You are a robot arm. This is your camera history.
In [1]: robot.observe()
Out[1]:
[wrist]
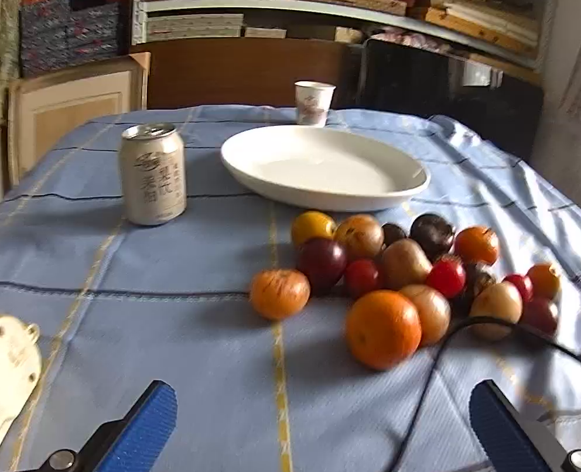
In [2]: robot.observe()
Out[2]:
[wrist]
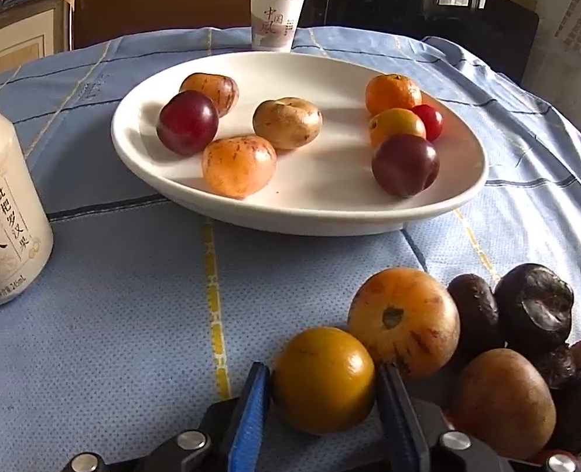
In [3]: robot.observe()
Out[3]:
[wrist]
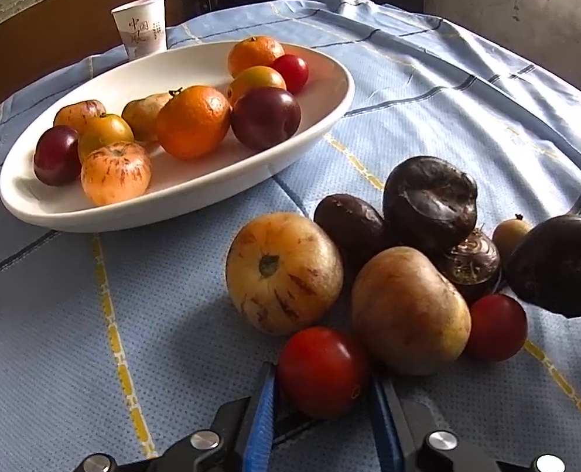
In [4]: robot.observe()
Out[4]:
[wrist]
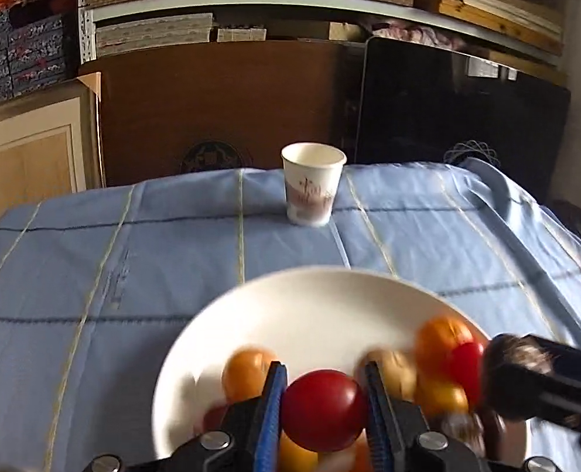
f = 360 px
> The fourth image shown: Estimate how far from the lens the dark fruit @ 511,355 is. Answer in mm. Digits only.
123
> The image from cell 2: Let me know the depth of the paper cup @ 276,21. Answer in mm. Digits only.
403
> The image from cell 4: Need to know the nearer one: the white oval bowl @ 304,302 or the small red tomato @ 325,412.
small red tomato
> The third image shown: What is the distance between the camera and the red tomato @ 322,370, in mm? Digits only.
103
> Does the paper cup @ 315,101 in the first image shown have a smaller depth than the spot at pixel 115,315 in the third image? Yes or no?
no
